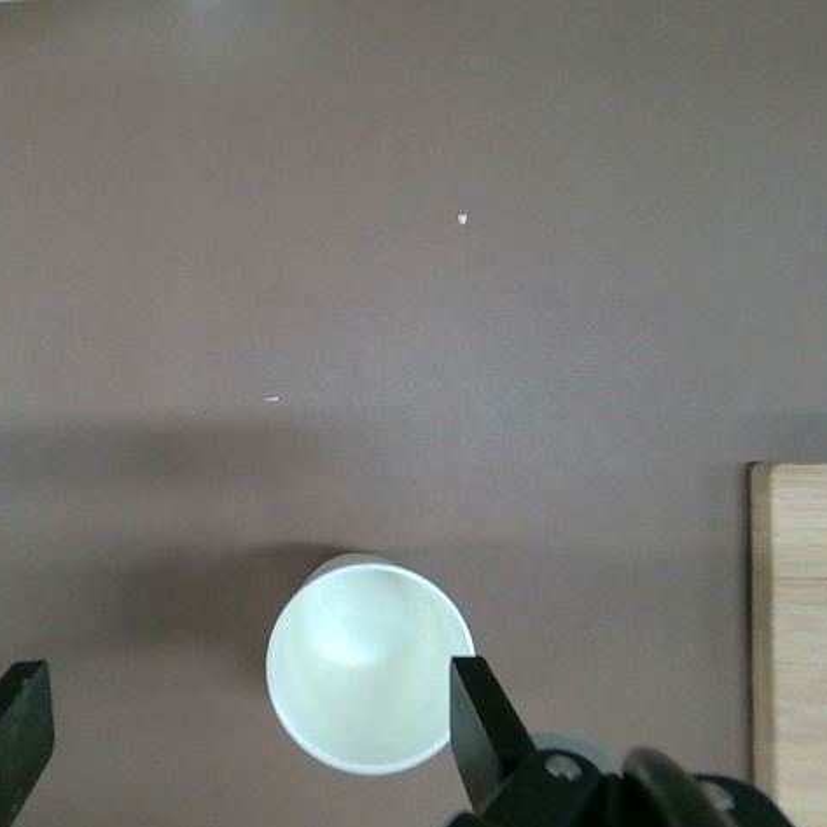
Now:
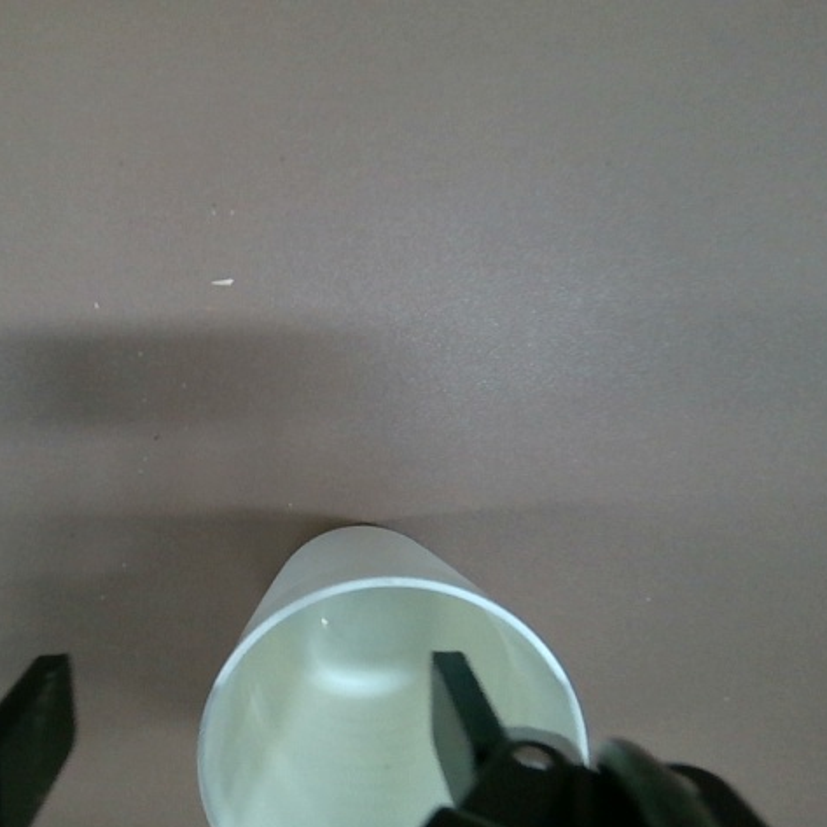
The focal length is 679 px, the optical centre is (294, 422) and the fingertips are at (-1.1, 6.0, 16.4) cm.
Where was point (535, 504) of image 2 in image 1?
[471, 541]
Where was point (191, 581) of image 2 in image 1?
[245, 589]
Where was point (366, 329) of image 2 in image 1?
[361, 428]
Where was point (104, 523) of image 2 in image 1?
[187, 551]
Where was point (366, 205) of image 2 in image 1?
[362, 352]
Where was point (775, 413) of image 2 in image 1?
[635, 481]
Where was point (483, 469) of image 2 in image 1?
[436, 518]
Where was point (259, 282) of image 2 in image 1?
[296, 398]
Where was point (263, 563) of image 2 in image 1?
[293, 577]
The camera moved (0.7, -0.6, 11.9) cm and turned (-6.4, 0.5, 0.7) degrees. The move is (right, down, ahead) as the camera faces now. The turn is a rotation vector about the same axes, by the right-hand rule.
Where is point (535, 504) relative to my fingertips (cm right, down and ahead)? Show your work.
Same point in image 1: (471, 541)
Lens distortion: small
With the camera's turn undone = (471, 541) rotated by (6.4, -0.5, -0.7) degrees = (463, 462)
Parallax in x = 463 − 535 = -72 px
Pixels from centre = 463 − 294 = 169 px
Depth = (focal length × move right − pixels from centre × move ahead) ÷ parallax = (679 × 0.7 − 169 × 11.9) ÷ (-72) = (475.3 − 2011.1) ÷ (-72) = -1535.8 ÷ (-72) = 21.3 cm
Right of the camera = (x − centre x) × depth ÷ focal length = (535 − 294) × 21.3 ÷ 679 = 7.6 cm
Down from the camera = (y − centre y) × depth ÷ focal length = (504 − 422) × 21.3 ÷ 679 = 2.6 cm
From the fingertips = (right, down, depth) − fingertips = (7.6, 2.6, 21.3) − (-1.1, 6.0, 16.4) = (8.7, -3.4, 4.9) cm
Between the fingers? no
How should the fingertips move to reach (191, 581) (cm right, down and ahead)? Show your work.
Same point in image 1: (245, 589)
Lens distortion: small
With the camera's turn undone = (245, 589) rotated by (6.4, -0.5, -0.7) degrees = (242, 511)
Parallax in y = 511 − 581 = -70 px
Pixels from centre = 511 − 422 = 89 px
Depth = (focal length × move down − pixels from centre × move ahead) ÷ parallax = (679 × (-0.6) − 89 × 11.9) ÷ (-70) = (-407.4 − 1059.1) ÷ (-70) = -1466.5 ÷ (-70) = 20.9 cm
Right of the camera = (x − centre x) × depth ÷ focal length = (191 − 294) × 20.9 ÷ 679 = -3.2 cm
Down from the camera = (y − centre y) × depth ÷ focal length = (581 − 422) × 20.9 ÷ 679 = 4.9 cm
From the fingertips = (right, down, depth) − fingertips = (-3.2, 4.9, 20.9) − (-1.1, 6.0, 16.4) = (-2.1, -1.1, 4.5) cm
Between the fingers? no
